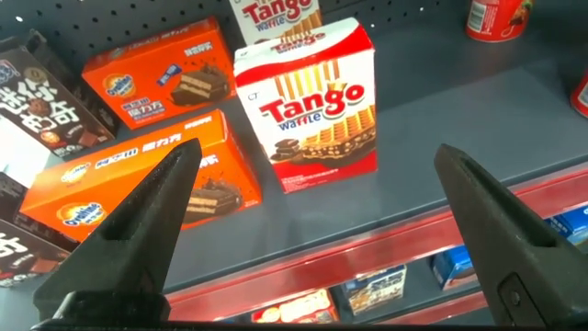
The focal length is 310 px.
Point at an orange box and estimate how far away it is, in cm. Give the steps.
Position in the image: (160, 77)
Endpoints: (101, 96), (229, 54)
Size in the image = √((229 − 101)² + (96 − 54)²) = 135 px
Physical size ≈ 16.7 cm
Depth = focal length × physical size / size in the image = 310 × 16.7 / 135 = 38.3 cm
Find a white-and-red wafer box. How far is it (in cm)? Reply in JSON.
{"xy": [303, 73], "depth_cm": 20.9}
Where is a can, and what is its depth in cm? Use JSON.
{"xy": [499, 17], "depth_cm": 36.6}
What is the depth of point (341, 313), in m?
0.59
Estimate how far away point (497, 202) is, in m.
0.09
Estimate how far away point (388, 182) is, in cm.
29.9
